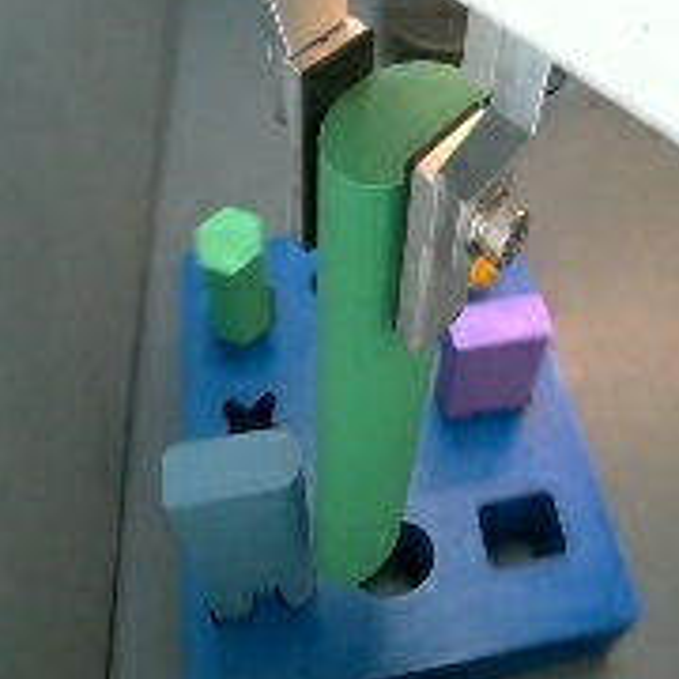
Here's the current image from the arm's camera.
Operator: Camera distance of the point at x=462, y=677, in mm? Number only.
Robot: 304
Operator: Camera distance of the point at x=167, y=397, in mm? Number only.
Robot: 415
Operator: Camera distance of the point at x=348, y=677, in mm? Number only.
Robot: 281
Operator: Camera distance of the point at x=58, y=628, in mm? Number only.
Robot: 315
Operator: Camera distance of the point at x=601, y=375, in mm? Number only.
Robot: 416
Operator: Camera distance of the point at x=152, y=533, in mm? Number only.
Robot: 369
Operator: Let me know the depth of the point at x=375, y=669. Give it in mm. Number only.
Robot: 282
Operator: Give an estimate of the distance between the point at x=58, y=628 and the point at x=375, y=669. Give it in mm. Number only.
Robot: 175
